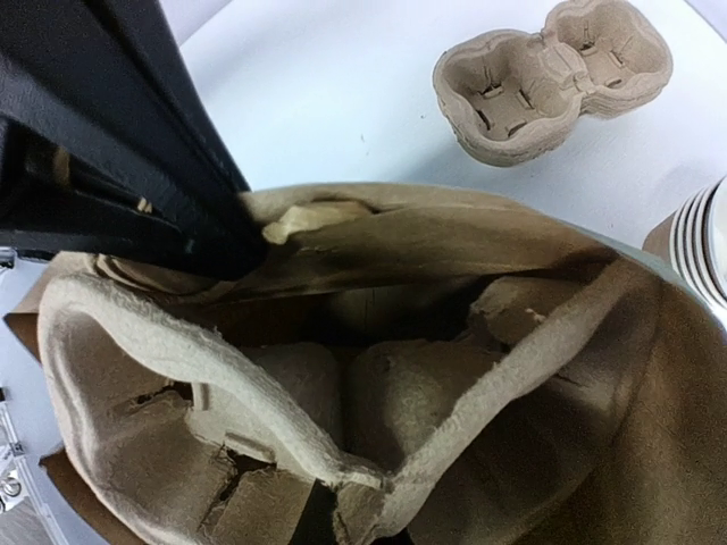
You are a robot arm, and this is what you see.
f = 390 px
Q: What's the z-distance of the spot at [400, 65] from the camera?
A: 358 mm
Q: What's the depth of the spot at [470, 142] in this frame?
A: 267 mm
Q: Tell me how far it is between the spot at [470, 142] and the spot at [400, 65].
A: 153 mm
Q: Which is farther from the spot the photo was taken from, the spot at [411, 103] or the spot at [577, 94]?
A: the spot at [411, 103]
